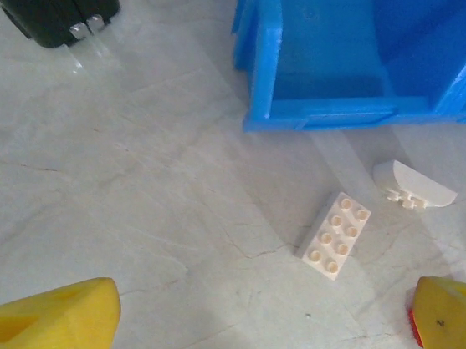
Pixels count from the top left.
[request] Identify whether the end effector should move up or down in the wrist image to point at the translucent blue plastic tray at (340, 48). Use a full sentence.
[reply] For pointing at the translucent blue plastic tray at (340, 48), the required shift in the wrist image is up.
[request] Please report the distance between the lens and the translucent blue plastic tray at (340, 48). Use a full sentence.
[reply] The camera is separated from the translucent blue plastic tray at (340, 48) by 297 millimeters.
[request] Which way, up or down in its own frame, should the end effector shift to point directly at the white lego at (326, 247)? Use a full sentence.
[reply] For pointing at the white lego at (326, 247), the required vertical shift in the gripper frame is down.
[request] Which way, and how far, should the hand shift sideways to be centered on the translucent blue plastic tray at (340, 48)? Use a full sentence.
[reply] The side offset from the fingertips to the translucent blue plastic tray at (340, 48) works out to 71 millimeters right.
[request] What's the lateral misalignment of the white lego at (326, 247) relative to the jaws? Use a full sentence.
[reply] The lateral shift required before the jaws line up with the white lego at (326, 247) is 49 millimeters right.
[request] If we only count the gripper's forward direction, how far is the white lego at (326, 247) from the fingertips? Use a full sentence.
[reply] To be level with the white lego at (326, 247), the gripper must still advance 135 millimeters.
